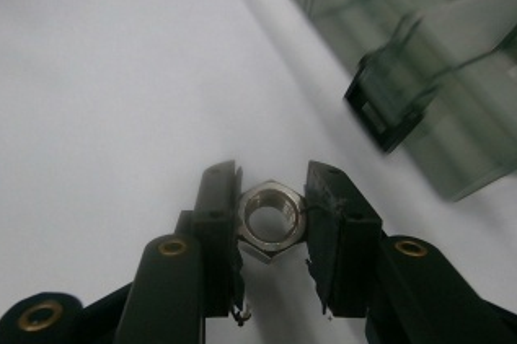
The shiny steel hex nut @ column 273, row 196 is approximately 1.8 centimeters in width.
